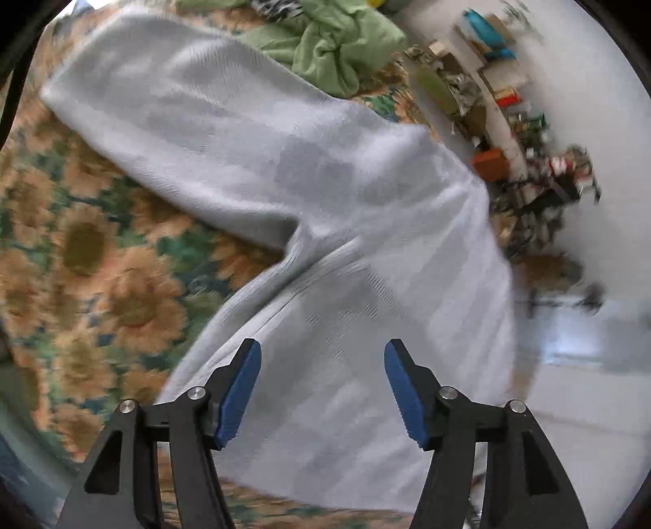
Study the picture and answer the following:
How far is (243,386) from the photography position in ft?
0.301

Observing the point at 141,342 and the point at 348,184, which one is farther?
the point at 348,184

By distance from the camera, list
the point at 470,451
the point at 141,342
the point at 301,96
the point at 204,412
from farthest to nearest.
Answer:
the point at 301,96
the point at 141,342
the point at 204,412
the point at 470,451

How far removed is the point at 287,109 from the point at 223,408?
0.929 ft

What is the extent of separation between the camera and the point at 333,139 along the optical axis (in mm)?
250

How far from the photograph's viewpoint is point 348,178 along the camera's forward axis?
25.7 cm

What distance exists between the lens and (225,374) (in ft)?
0.291

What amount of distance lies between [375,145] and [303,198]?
0.122 m

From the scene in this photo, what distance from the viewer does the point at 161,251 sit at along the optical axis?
185 millimetres

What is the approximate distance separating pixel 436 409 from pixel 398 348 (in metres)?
0.038

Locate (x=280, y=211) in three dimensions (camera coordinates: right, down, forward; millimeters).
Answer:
(-38, -58, 219)

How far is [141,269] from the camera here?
175 mm

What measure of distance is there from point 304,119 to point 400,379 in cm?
26.6

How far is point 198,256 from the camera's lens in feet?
0.666

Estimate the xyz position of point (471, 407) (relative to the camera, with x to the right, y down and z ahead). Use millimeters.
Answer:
(52, 46, 67)

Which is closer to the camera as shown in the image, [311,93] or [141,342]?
[141,342]

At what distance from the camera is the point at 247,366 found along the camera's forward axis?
0.100 metres
